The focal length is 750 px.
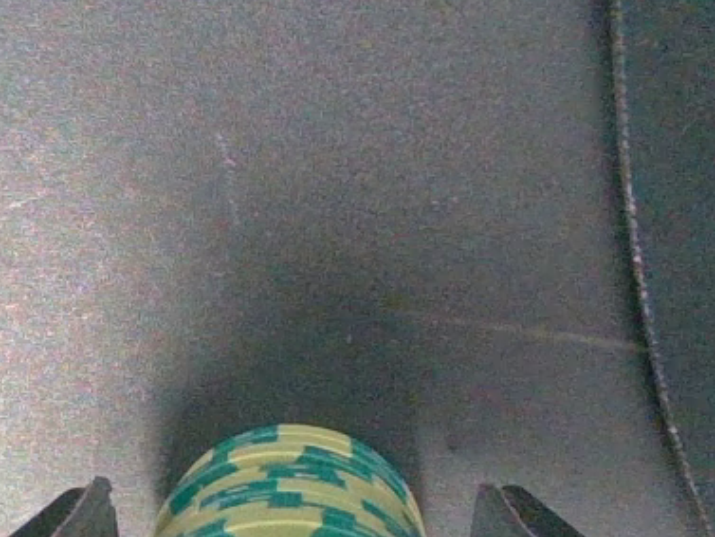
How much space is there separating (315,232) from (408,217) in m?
0.01

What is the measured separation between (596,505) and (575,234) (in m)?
0.04

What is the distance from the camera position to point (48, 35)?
9.6cm

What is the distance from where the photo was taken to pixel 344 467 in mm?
98

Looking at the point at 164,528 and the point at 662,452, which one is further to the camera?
the point at 662,452

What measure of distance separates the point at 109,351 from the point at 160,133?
0.03 m

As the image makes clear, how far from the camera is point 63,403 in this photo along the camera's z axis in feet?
0.35

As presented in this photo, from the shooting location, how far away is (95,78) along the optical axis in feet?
0.32

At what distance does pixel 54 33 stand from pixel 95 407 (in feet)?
0.17

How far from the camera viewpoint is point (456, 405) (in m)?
0.11

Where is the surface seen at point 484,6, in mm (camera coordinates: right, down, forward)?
(16, -34, 99)

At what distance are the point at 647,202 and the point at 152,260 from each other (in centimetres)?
6.8

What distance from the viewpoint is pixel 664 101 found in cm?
10.2

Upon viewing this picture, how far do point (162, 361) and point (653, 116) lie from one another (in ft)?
0.25

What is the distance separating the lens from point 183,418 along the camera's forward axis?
108mm

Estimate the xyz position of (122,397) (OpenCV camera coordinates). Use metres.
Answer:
(-0.035, 0.019, 0.107)

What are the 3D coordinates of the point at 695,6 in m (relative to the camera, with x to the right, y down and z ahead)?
(0.043, -0.034, 0.100)

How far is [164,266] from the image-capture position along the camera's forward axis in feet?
0.34

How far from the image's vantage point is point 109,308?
10.4 centimetres
